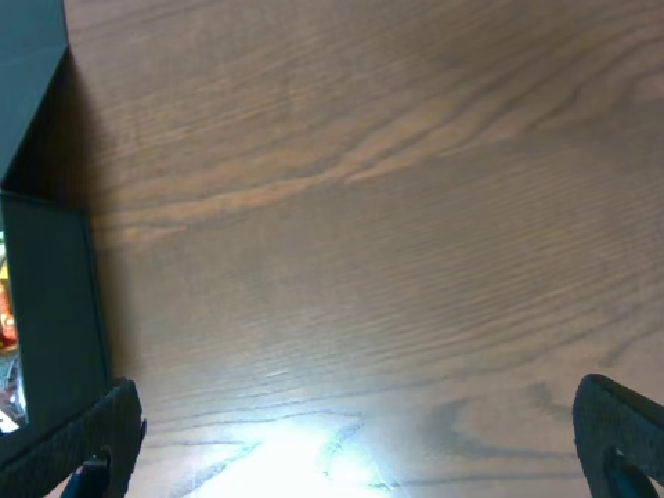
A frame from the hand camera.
> I want to know how far the container located at (51, 305) is from the spot at (476, 190). [centimetres]
32.8 centimetres
> Give the depth of the spot at (358, 83) relative to the camera. [centimetres]
36.2 centimetres
> What's the range from the camera to the spot at (151, 240) (centimetres)?
38.5 centimetres
> What's the camera's distance to the spot at (288, 320) (centimetres)?
35.4 centimetres
> Quick check: how far is the spot at (151, 240) from the spot at (358, 83) (centimetres)?
21.6 centimetres
> Need the closer of the spot at (583, 415) and the container located at (51, 305) to the camera.
The spot at (583, 415)
> What is the depth value of the spot at (459, 270) (centimetres)?
33.1 centimetres
